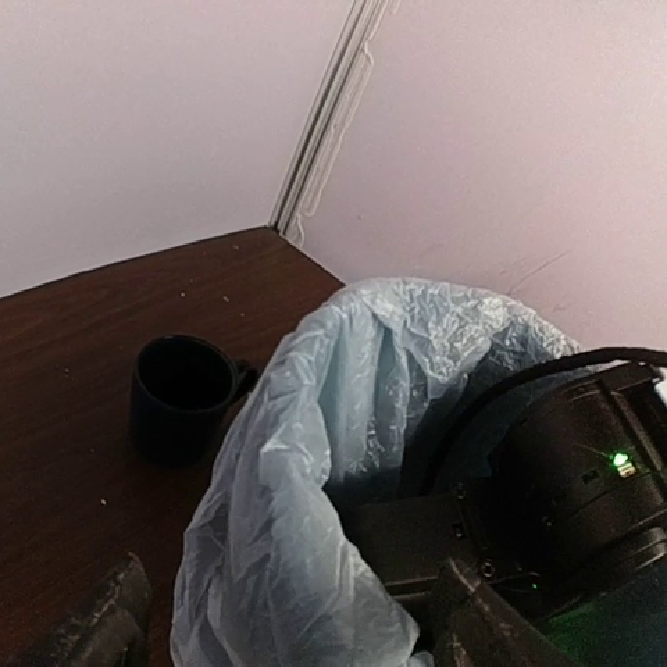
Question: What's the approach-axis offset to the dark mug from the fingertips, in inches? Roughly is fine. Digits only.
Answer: 13

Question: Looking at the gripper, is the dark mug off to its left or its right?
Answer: left

